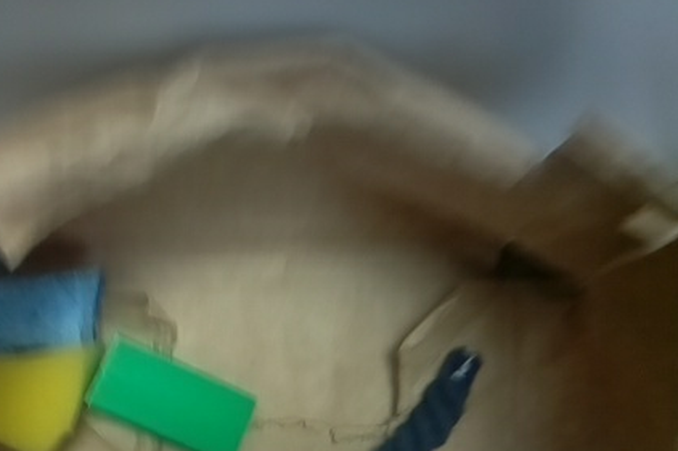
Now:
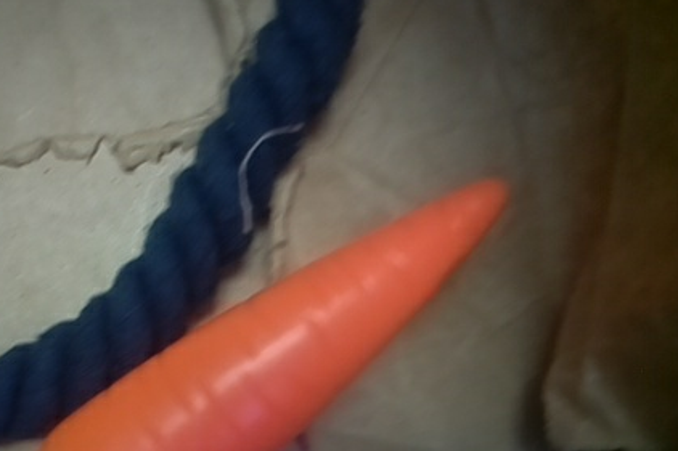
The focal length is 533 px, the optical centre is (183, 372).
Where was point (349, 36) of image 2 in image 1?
[454, 421]
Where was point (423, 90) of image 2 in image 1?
[477, 436]
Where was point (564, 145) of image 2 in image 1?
out of view
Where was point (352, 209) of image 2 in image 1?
out of view
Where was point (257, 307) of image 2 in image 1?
out of view
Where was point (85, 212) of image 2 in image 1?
out of view
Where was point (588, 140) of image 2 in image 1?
out of view
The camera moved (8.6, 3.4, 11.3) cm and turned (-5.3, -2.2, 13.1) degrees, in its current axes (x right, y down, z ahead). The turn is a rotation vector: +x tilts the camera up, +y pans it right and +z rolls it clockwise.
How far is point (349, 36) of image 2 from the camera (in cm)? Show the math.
Same point in image 1: (454, 421)
Lens distortion: too large to triangulate
Depth by eye ≈ 9.0 cm
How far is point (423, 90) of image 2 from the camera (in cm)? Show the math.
Same point in image 1: (477, 436)
Lens distortion: too large to triangulate
Depth by eye ≈ 10.3 cm
